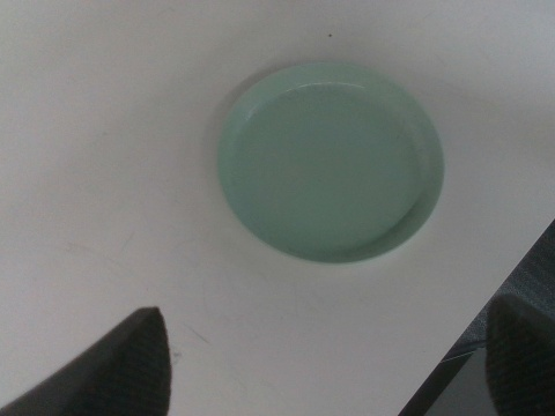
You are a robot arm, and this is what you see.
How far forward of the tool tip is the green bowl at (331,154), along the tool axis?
332 millimetres
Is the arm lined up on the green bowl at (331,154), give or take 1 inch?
nope
